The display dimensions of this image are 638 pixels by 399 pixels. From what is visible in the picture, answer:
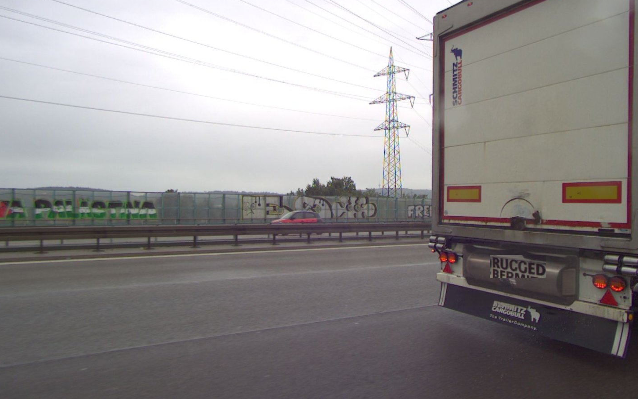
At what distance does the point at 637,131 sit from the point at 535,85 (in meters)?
1.11

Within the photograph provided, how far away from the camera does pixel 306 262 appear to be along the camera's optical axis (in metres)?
9.77

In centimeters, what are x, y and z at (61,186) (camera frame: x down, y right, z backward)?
(-83, -1694, -2926)

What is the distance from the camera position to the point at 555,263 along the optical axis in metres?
3.46

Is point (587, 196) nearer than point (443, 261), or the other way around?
point (587, 196)

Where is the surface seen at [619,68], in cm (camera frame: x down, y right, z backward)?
(-102, 244, -356)

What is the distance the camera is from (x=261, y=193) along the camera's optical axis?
3617 cm

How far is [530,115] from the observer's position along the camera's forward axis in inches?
137

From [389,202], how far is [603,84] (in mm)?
2188

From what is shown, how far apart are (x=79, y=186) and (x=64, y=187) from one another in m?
0.89

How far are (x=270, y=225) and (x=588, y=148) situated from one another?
11847mm

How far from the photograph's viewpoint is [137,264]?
9254 millimetres

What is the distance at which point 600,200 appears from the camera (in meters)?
3.35

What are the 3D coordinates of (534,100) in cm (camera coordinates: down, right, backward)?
(-74, 168, -342)

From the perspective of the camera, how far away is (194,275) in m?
8.01

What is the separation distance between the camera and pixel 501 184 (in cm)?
362

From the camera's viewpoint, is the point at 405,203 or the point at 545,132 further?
the point at 405,203

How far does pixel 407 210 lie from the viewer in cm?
453

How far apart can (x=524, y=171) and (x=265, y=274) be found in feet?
18.5

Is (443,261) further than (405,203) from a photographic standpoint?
No

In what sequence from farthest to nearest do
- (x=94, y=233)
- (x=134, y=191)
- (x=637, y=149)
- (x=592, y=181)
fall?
(x=134, y=191) → (x=94, y=233) → (x=637, y=149) → (x=592, y=181)

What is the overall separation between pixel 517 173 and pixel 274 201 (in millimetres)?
33717

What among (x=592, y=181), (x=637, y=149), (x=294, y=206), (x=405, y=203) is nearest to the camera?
(x=592, y=181)
